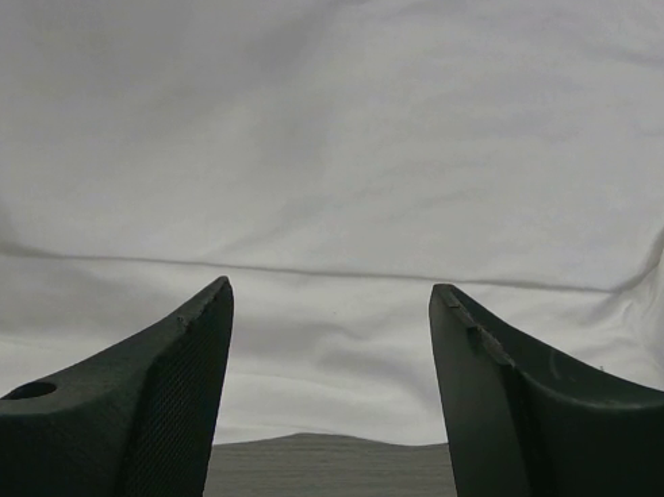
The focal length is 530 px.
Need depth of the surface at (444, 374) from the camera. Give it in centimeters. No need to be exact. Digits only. 13
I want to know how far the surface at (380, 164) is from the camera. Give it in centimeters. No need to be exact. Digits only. 26
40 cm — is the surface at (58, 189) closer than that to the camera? yes
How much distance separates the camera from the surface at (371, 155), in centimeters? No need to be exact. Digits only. 25
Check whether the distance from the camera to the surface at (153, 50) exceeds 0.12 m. yes
